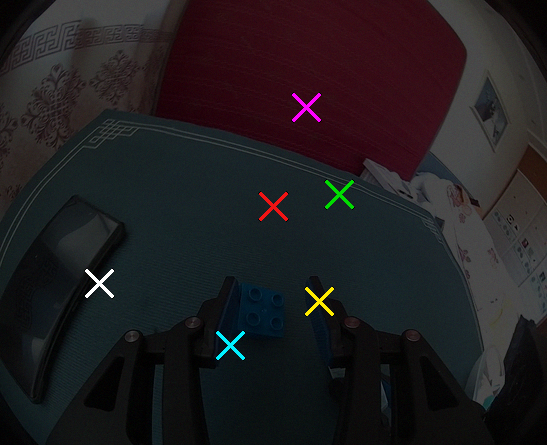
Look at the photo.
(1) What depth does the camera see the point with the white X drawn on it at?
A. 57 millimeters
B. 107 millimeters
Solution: B
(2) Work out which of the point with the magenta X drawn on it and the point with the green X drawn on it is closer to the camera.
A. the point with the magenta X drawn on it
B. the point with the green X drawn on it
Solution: B
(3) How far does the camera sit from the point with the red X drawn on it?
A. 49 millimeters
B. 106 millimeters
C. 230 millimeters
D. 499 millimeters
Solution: C
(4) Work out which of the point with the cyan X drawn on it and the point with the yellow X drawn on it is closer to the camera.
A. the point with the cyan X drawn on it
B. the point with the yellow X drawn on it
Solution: B
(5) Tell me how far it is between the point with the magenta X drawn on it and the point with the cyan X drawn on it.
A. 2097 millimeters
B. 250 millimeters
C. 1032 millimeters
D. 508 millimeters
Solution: C
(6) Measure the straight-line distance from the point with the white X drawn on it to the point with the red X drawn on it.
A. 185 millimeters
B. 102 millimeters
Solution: A
